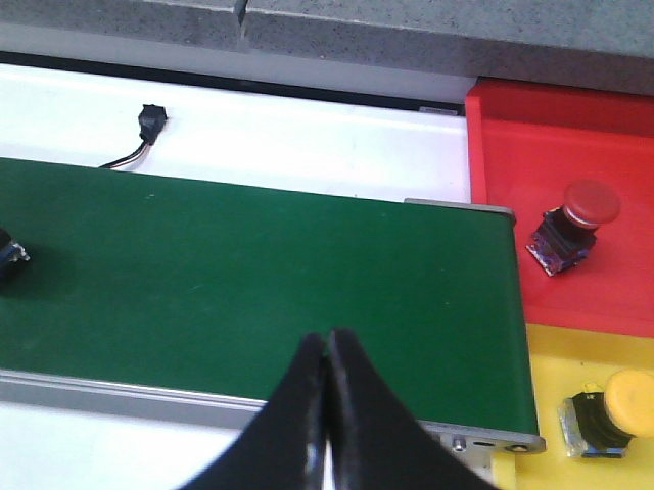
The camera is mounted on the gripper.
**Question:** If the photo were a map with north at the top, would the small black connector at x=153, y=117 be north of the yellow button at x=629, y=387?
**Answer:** Yes.

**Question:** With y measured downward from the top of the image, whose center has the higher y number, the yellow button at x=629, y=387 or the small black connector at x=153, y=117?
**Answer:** The yellow button.

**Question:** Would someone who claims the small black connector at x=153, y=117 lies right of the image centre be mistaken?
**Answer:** Yes.

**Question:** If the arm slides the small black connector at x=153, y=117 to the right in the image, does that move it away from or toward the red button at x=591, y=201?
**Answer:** Toward.

